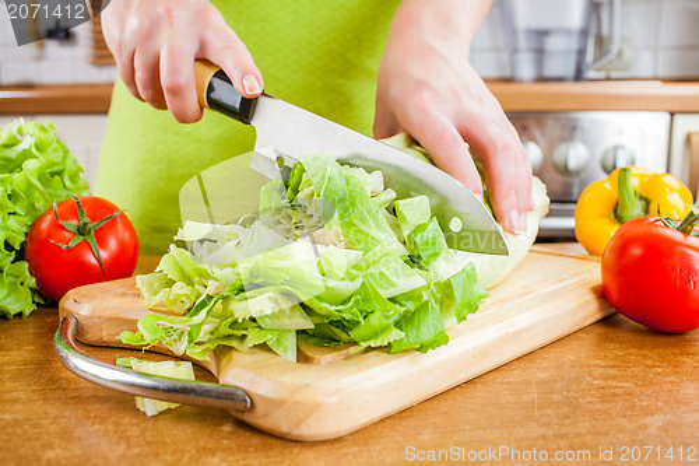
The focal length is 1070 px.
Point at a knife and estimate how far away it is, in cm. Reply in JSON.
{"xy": [348, 150], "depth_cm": 67.0}
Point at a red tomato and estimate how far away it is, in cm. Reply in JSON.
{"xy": [81, 255], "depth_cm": 74.6}
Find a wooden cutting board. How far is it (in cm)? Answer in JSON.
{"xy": [378, 372], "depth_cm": 56.1}
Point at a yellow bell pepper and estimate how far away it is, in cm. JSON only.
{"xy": [627, 203], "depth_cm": 82.8}
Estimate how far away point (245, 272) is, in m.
0.588
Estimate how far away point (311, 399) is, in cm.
53.6
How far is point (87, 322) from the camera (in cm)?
67.1
